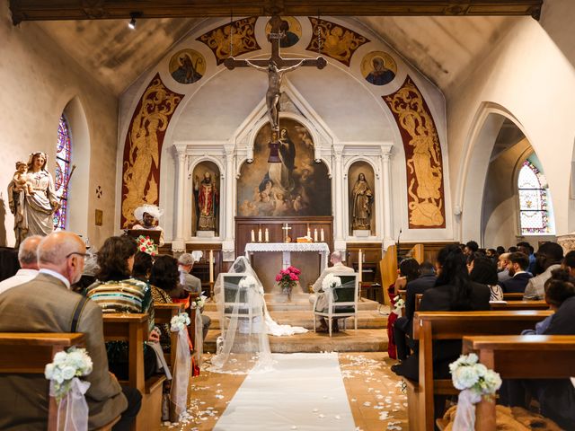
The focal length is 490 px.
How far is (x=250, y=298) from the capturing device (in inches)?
258

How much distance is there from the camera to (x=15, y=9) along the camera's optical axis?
7.88 meters

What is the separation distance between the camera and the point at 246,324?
6.68 metres

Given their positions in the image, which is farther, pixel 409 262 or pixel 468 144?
pixel 468 144

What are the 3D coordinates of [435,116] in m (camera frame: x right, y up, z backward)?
(3.81, 2.56, -12.76)

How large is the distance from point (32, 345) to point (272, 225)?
10409mm

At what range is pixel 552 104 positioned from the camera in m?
7.46

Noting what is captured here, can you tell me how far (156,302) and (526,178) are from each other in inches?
503

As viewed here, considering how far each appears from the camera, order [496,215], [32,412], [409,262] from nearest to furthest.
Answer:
[32,412] → [409,262] → [496,215]

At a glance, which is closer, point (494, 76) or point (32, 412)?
point (32, 412)

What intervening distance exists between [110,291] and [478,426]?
2288 millimetres

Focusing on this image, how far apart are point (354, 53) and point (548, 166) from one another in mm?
6737

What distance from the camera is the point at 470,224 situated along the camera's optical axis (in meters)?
11.8

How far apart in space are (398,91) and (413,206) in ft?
10.1

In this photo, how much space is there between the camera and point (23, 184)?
23.7 feet

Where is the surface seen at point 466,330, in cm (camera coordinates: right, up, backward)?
(110, -71, -303)

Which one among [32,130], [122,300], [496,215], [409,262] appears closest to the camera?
[122,300]

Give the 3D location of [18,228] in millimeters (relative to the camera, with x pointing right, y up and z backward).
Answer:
(-3914, -189, -7195)

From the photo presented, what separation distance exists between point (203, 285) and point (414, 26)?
777cm

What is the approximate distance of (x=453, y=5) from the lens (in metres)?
8.13

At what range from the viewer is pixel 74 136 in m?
10.7

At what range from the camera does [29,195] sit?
7.25 metres

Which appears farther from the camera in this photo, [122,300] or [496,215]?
[496,215]
